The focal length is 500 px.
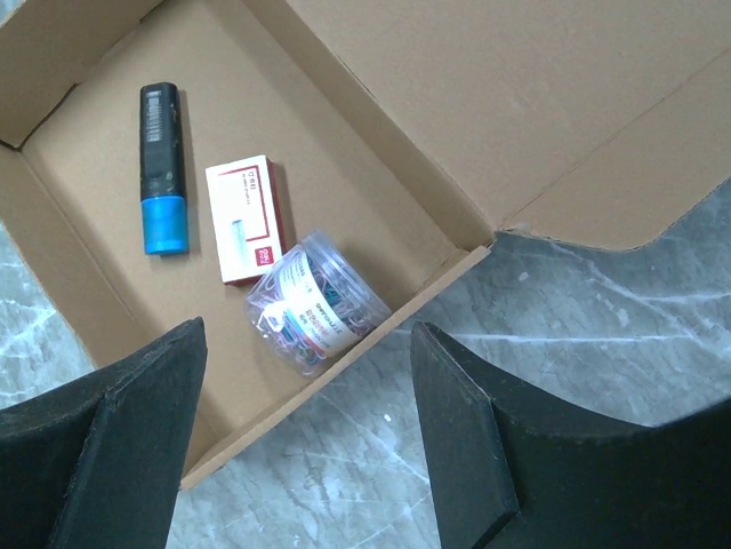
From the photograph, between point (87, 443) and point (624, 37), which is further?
point (624, 37)

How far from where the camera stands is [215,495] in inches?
11.26

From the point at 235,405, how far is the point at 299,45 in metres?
0.207

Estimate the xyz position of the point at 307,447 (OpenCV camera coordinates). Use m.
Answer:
(-0.034, 0.099, 0.283)

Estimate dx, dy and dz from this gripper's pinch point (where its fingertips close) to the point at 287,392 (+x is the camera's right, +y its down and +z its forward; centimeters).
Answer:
(-2.8, 5.0, 13.6)

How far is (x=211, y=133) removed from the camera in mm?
300

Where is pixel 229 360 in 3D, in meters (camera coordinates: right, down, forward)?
(-0.081, 0.051, 0.288)

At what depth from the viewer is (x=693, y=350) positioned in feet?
0.877

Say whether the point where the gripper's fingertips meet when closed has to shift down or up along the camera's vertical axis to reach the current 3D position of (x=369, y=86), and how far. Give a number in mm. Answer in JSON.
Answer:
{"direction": "up", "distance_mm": 106}

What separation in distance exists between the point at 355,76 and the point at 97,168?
0.185 m

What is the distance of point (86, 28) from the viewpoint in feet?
0.939

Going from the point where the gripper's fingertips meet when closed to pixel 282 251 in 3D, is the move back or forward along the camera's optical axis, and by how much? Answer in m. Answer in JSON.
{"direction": "forward", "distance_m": 0.129}

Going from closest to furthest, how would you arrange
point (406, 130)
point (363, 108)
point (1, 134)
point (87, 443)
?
point (87, 443)
point (406, 130)
point (363, 108)
point (1, 134)

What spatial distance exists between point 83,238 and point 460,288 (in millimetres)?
236

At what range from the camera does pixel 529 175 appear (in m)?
0.227

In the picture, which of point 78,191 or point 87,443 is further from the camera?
point 78,191

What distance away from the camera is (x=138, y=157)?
0.998ft

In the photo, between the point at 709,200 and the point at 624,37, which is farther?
the point at 709,200

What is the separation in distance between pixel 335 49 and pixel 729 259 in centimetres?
22.8

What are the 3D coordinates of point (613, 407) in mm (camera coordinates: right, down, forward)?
(129, 70, 269)

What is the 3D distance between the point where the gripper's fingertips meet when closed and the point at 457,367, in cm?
5.8

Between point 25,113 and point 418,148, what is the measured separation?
0.836ft

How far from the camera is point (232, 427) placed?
28.4 cm

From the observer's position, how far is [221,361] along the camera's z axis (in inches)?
11.36

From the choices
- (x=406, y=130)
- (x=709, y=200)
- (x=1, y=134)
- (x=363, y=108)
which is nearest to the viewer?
(x=406, y=130)

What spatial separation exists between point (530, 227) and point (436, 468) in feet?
0.410

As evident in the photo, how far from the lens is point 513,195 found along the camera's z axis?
0.737 ft
